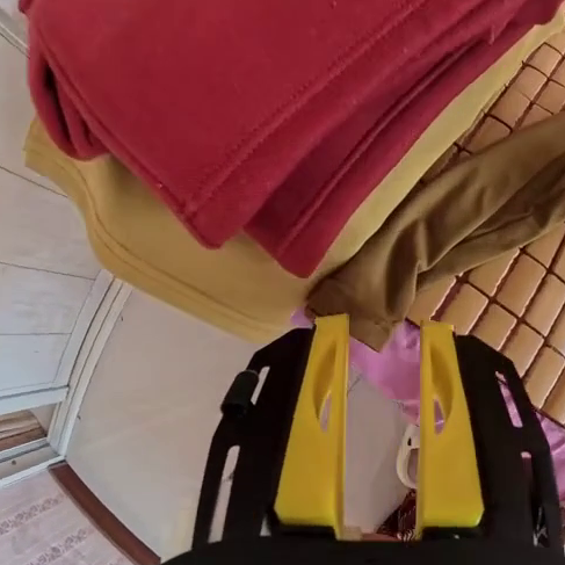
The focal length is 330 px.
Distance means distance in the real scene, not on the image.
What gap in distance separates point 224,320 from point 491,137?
24.3cm

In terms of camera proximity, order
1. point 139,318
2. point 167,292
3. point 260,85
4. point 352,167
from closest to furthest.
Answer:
point 260,85 → point 352,167 → point 167,292 → point 139,318

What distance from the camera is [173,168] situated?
0.12m

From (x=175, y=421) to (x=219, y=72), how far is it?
3.178 feet

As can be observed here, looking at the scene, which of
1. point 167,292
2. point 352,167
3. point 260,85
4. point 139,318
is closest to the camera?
point 260,85

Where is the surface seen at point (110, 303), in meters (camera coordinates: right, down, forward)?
(-0.521, 0.050, 0.945)

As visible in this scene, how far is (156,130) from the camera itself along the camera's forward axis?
11.5 cm

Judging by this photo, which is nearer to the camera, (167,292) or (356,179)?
(356,179)

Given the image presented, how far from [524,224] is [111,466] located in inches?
49.63

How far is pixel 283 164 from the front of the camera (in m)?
0.12

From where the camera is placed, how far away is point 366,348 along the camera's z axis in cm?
23.3

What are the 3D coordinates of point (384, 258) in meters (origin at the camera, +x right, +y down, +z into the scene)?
(0.068, -0.017, 0.213)

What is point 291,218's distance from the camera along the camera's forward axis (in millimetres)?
154

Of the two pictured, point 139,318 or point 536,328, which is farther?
point 139,318

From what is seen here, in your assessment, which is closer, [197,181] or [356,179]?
[197,181]

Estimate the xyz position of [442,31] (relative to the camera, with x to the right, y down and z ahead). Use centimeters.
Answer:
(5.5, -10.5, 10.0)

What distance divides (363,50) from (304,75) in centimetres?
2.5

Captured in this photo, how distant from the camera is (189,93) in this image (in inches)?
4.37

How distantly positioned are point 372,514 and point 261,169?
0.90m

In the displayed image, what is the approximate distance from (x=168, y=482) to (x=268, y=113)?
108.6cm

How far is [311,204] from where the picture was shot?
152 mm

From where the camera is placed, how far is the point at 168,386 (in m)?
0.92

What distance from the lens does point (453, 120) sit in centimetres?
16.5
